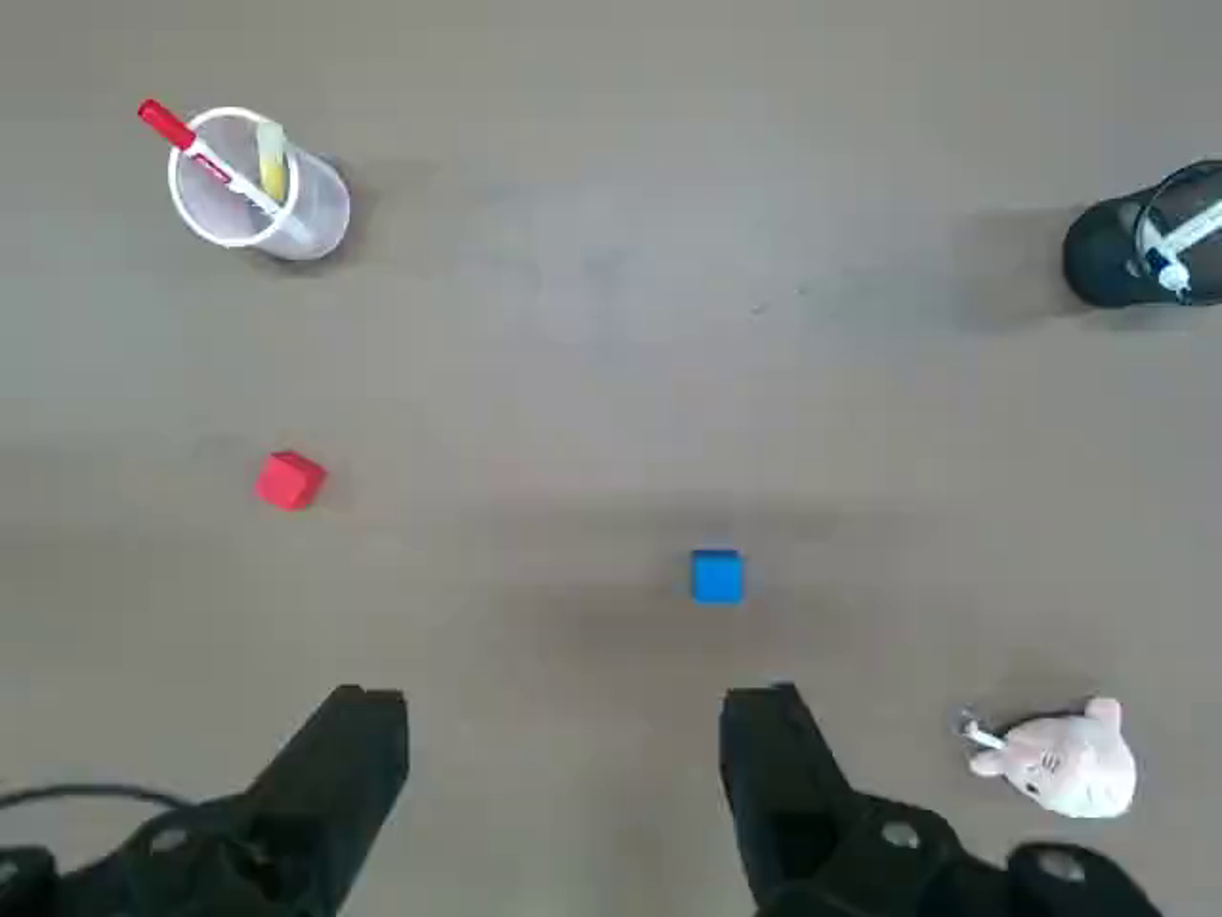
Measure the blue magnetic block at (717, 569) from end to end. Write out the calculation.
Actual size ≈ 4.0 cm
Endpoints: (717, 551), (717, 602)
Size in the image = 602 - 551 = 51 px
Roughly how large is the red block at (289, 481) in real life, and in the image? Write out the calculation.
Actual size ≈ 4.3 cm
Endpoints: (263, 468), (315, 494)
Size in the image = √((315 - 263)² + (494 - 468)²) = 58 px
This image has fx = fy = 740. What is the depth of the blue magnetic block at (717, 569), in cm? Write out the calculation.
Distance = focal length · actual size / size in the image = 740 · 4.0 / 51 = 58.0 cm
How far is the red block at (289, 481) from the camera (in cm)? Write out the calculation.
Distance = focal length · actual size / size in the image = 740 · 4.3 / 58 = 54.9 cm
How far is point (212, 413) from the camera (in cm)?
61.1
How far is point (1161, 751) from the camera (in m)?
0.617
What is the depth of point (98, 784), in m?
0.660
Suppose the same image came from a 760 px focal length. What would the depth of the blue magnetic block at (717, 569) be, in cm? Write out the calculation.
Distance = focal length · actual size / size in the image = 760 · 4.0 / 51 = 59.6 cm
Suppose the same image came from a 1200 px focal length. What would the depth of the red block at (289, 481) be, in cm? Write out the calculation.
Distance = focal length · actual size / size in the image = 1200 · 4.3 / 58 = 89.0 cm
